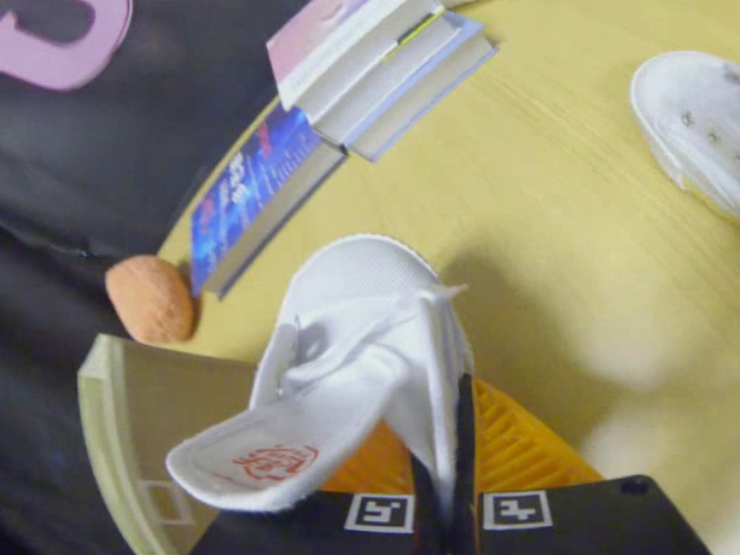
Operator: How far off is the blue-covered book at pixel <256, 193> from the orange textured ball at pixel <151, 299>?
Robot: 25.0 cm
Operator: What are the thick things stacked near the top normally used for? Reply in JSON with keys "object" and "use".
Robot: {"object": "books", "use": "reading"}
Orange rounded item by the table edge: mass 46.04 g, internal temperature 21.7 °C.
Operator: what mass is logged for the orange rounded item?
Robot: 46.04 g
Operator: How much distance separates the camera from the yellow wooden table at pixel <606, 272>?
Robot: 18.9 cm
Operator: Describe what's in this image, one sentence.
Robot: A gripper with orange fingers is at a white shoe on a yellow tabletop, with some books, a rough orange lump and another white shoe around it.
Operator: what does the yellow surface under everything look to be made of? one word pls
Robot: Wood
